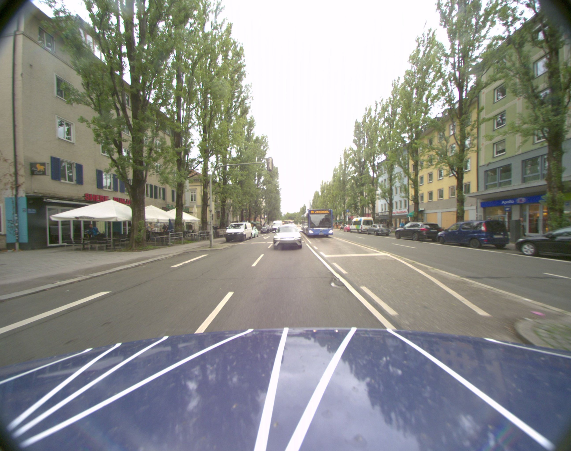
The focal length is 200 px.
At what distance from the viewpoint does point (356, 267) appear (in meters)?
7.32

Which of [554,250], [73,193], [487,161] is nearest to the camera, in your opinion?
[554,250]

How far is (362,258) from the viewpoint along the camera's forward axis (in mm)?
8946

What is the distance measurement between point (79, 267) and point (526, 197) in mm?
33047

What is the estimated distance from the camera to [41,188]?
528 inches

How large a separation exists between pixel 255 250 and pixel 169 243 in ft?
32.4

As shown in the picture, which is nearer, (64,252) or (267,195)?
(64,252)

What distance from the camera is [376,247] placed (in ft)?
44.2

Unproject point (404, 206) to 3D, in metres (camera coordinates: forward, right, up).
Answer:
(39.80, 23.31, 4.24)

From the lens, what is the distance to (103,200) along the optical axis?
1652 cm

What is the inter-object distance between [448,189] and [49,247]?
42.2 metres

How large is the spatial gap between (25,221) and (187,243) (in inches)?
374

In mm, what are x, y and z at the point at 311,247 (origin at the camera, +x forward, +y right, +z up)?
(13895, 1700, -1349)

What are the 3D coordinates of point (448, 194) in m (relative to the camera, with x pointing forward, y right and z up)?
(28.18, 22.80, 4.71)

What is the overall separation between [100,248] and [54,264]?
5.69m

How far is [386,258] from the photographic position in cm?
873

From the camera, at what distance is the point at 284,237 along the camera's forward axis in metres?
12.6

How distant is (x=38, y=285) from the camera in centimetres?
605

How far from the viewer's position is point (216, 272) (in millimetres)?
7224

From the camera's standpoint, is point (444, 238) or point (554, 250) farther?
point (444, 238)

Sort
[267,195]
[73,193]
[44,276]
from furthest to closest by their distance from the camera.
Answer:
[267,195] > [73,193] > [44,276]

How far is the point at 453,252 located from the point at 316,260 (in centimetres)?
807
